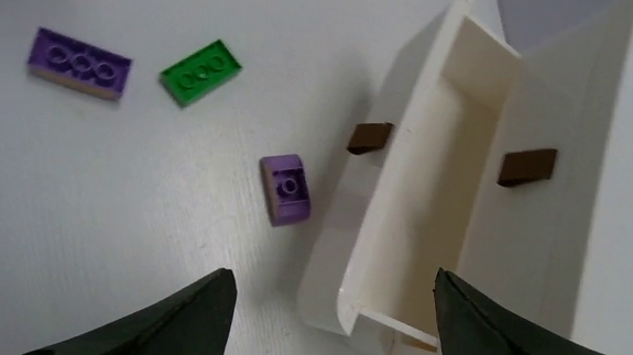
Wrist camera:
Suppose the purple lego seen at (64, 60) slid a tiny bit right within the picture. Would its on-screen distance from the small purple plastic brick seen at (282, 170) grow?
no
For someone behind the camera facing the same way, is the green lego seen at (209, 67) on their right-hand side?
no
Suppose the image is cut down the middle and the two halves trade places. Would the green lego seen at (209, 67) then sit in the left-hand half?
no
Leave the leftmost of the two items and take the other. Which one gets taken, the purple lego seen at (64, 60) or the small purple plastic brick seen at (282, 170)?
the small purple plastic brick
Scrolling through this picture from its lower end, which of the purple lego seen at (64, 60) or the small purple plastic brick seen at (282, 170) do you come across first?
the small purple plastic brick
If you cropped rows off the top of the photo one at a time, which of the small purple plastic brick seen at (282, 170) or the purple lego seen at (64, 60) would disappear first?
the purple lego
